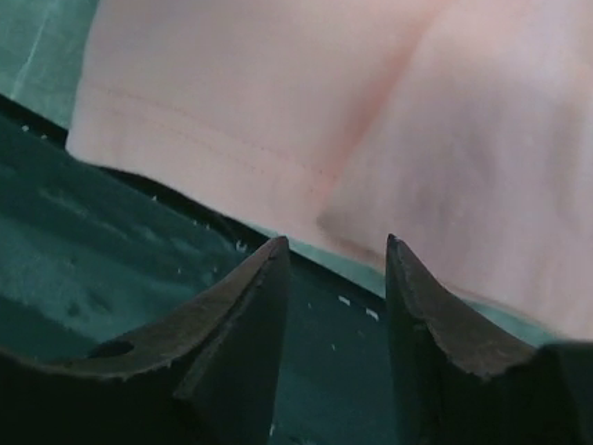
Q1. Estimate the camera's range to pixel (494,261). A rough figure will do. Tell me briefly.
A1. The z-distance from the camera to pixel (494,261) is 18cm.

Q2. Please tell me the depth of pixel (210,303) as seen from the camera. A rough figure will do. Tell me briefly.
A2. The distance from the camera to pixel (210,303) is 10cm.

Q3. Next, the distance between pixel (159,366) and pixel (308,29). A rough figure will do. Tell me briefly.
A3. Straight-line distance, pixel (159,366) to pixel (308,29): 12cm.

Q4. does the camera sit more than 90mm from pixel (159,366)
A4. no

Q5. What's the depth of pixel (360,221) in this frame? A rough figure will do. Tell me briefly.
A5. The camera sees pixel (360,221) at a depth of 18cm.

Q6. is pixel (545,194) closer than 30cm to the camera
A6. yes

